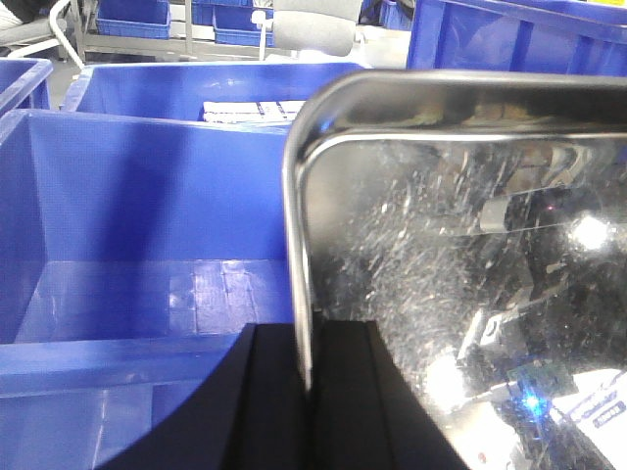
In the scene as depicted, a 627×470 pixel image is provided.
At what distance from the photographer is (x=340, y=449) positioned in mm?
77

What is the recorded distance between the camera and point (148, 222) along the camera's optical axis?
0.54 m

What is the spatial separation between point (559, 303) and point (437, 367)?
0.213 ft

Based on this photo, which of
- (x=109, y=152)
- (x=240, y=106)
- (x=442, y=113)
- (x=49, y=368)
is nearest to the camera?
(x=442, y=113)

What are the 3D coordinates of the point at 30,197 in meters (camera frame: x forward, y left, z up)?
(0.477, 0.264, 0.016)

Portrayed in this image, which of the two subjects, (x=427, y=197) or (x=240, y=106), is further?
(x=240, y=106)

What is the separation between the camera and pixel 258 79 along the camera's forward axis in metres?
0.80

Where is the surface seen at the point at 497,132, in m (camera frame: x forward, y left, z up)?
(0.187, -0.075, 0.031)

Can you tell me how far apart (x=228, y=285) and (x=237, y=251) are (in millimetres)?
50

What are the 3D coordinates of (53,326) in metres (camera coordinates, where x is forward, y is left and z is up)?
(0.473, 0.240, -0.109)

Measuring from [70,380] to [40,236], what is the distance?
0.33 metres

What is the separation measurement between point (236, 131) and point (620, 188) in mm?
380

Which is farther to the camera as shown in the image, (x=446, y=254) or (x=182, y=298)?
(x=182, y=298)

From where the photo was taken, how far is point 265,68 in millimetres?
793

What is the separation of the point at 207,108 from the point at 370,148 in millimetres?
626

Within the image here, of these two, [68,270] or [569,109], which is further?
[68,270]

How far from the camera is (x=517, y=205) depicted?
0.642ft

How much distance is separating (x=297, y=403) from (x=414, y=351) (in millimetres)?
101

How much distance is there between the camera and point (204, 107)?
775mm

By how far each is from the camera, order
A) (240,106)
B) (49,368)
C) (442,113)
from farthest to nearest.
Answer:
(240,106), (49,368), (442,113)

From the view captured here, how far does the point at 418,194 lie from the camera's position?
0.18 metres

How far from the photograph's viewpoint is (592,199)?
20.6 centimetres

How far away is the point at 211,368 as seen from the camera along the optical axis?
0.806 feet
